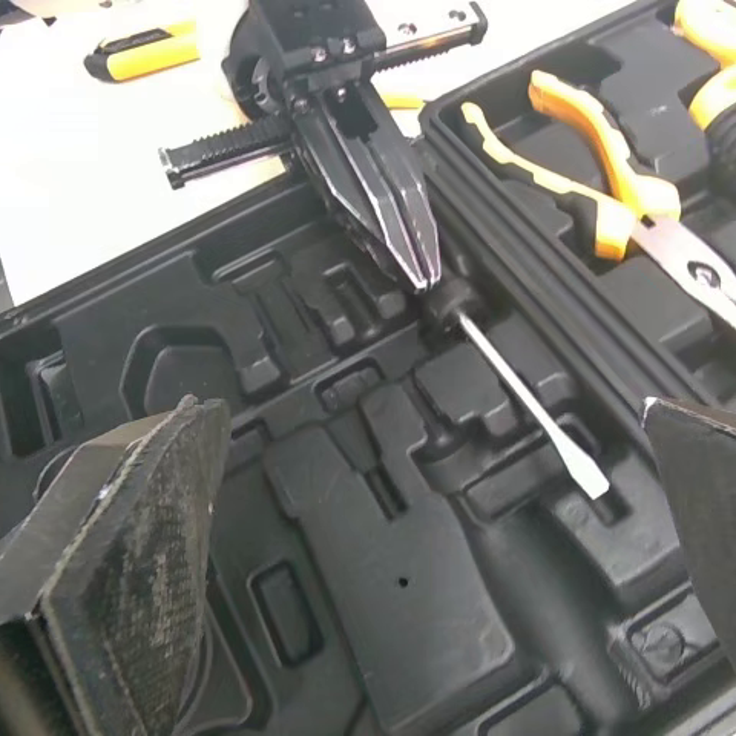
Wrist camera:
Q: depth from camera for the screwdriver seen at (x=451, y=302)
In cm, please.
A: Approximately 21.0 centimetres.
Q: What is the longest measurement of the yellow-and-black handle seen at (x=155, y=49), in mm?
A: Approximately 66 millimetres.
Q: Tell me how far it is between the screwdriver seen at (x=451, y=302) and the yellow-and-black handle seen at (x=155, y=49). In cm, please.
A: Approximately 25.9 centimetres.
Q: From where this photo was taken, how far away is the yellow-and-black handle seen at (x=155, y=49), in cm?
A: Approximately 34.1 centimetres.
